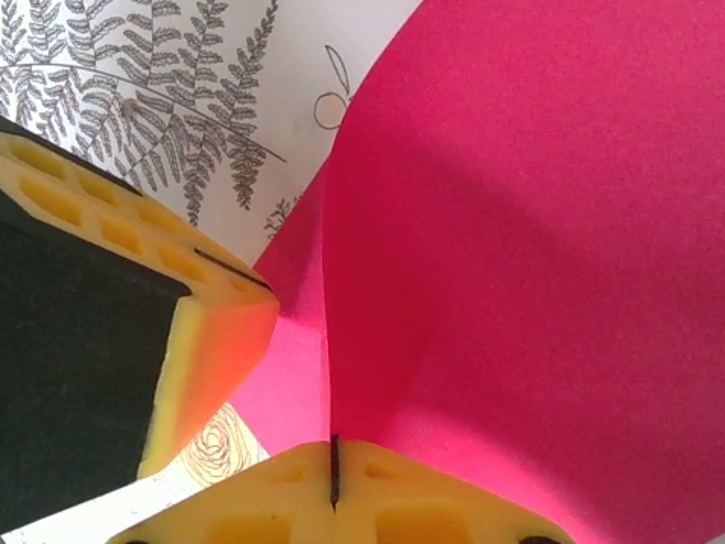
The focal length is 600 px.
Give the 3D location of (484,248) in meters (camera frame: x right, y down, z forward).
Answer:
(0.022, -0.004, 0.109)

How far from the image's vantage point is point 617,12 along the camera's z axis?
9.4 centimetres

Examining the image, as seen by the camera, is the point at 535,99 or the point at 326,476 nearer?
the point at 326,476

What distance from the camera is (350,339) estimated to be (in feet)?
0.415

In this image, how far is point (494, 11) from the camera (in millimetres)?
104

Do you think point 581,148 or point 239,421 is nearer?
point 581,148

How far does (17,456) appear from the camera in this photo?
8.4 cm

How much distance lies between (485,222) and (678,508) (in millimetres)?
55

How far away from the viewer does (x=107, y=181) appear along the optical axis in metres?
0.115

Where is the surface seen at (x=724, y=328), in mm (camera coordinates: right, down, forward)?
(54, 8, 91)

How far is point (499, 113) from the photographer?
0.345ft

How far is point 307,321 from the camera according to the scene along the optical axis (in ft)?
0.437

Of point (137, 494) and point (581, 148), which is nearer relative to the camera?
point (581, 148)

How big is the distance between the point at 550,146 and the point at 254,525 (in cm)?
7.5

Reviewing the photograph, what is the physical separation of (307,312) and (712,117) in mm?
84

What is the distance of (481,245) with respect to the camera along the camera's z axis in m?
0.110

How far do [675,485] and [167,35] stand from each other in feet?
0.485
